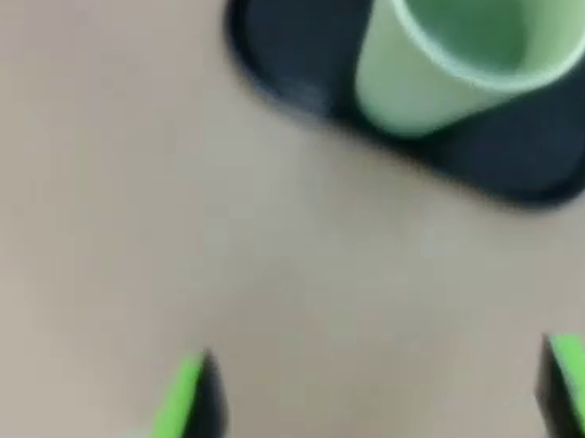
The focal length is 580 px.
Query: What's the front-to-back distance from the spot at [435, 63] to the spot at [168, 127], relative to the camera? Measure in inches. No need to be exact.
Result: About 6 inches
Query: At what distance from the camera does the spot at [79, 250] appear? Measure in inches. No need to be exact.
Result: About 14 inches
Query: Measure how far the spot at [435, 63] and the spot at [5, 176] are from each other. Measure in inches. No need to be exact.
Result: About 11 inches
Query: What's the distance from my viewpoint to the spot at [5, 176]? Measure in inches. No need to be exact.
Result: About 14 inches
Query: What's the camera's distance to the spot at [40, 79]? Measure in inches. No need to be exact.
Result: About 14 inches
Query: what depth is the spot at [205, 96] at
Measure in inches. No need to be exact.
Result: About 14 inches
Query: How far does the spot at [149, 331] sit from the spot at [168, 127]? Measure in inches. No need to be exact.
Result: About 5 inches
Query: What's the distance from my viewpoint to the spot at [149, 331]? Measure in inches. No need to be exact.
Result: About 14 inches
